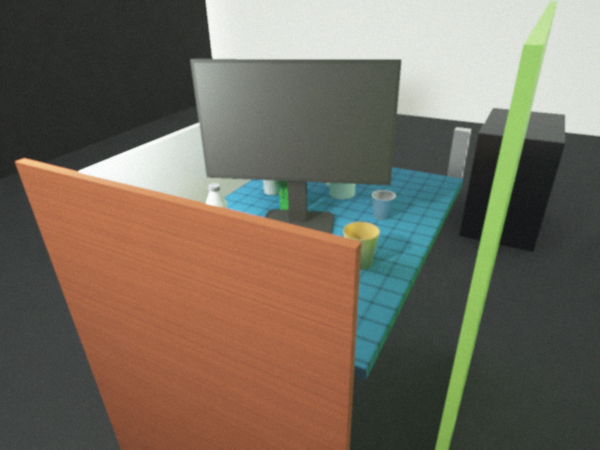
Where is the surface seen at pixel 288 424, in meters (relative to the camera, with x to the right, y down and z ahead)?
(-0.023, 0.384, 0.828)

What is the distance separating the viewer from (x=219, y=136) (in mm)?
1222

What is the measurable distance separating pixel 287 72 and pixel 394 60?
0.269 meters

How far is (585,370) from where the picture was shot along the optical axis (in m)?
1.886

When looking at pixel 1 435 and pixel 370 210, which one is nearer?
pixel 370 210

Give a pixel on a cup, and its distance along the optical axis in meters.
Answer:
[382,205], 1.319 meters

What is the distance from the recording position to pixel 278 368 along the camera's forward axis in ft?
2.502

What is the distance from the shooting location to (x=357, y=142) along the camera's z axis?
116.9 centimetres

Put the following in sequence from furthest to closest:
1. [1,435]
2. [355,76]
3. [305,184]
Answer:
[1,435] → [305,184] → [355,76]

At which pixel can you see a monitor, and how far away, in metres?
(298,125), 1.171 metres

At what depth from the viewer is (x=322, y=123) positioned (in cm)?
115.8

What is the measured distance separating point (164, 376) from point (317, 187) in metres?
0.855

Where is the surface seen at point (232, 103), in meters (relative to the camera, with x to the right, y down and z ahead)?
(-0.182, -0.330, 1.170)

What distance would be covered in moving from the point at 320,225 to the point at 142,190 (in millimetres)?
665

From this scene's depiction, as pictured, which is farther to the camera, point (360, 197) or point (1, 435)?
point (1, 435)

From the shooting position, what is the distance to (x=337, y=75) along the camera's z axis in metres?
1.093

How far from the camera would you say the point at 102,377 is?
1.159 m

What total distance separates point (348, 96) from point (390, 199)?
0.356m

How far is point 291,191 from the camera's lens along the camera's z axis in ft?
4.217
